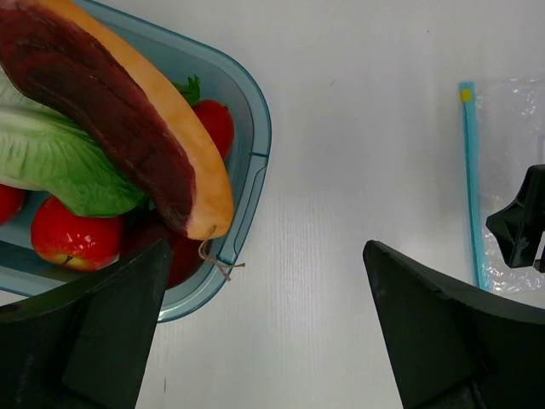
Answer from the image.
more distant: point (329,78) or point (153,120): point (329,78)
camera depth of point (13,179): 0.256 metres
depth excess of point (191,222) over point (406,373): 0.172 metres
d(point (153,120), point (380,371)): 0.373 metres
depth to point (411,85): 0.391 metres
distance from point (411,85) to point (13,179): 0.410 metres
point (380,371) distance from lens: 0.397 metres
